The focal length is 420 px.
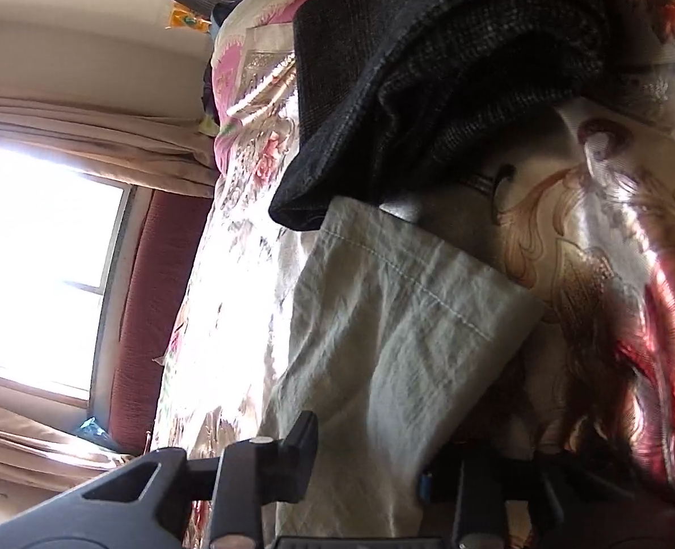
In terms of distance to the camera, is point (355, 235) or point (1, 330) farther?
point (1, 330)

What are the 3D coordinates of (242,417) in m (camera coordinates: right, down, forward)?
(-0.087, 0.127, 0.360)

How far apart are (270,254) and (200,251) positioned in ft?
2.62

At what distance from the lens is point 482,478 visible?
71 millimetres

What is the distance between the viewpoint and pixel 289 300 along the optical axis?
0.33m

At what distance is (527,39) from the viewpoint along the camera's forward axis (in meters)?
0.10

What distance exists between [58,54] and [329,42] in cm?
254.6

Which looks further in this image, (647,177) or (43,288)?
(43,288)

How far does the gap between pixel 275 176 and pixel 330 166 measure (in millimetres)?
391

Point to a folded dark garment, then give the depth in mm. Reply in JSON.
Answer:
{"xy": [448, 54], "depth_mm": 103}

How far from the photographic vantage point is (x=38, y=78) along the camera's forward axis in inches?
70.59

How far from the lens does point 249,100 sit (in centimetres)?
67.5

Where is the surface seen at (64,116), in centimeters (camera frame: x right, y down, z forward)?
(-149.5, -91.0, 185.1)

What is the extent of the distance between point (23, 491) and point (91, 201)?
1982mm

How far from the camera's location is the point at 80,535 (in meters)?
0.05

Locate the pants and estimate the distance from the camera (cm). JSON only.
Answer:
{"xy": [396, 327], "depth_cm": 12.5}

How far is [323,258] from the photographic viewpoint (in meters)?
0.16

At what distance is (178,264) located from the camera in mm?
2189

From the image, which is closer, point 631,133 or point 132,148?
point 631,133
